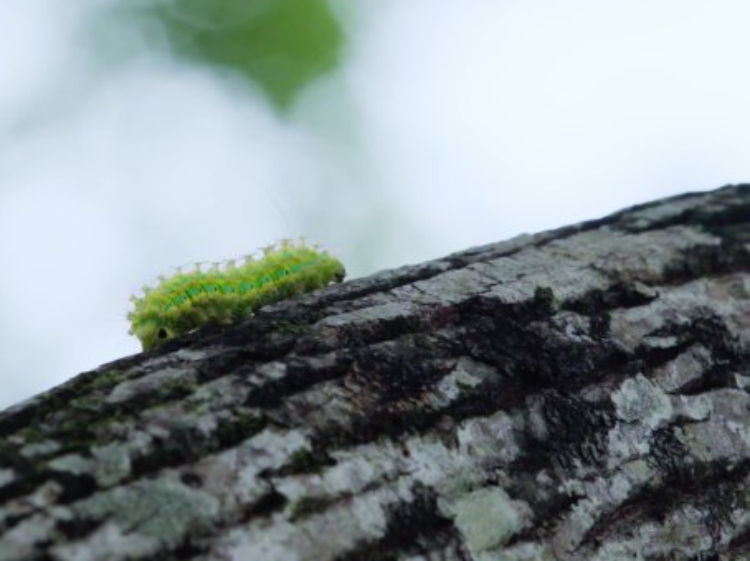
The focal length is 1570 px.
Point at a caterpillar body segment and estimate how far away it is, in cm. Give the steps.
Location: (230, 291)
Opposite edges: (131, 322), (336, 258)
Span in pixels = sqrt((336 - 131)^2 + (322 - 258)^2) = 215 px
Actual span: about 2.6 cm
Distance = focal length * actual span / span in pixels = 1570 * 2.6 / 215 = 19.0 cm
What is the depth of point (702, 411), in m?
0.126
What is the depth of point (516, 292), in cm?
12.9
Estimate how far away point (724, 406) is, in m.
0.127
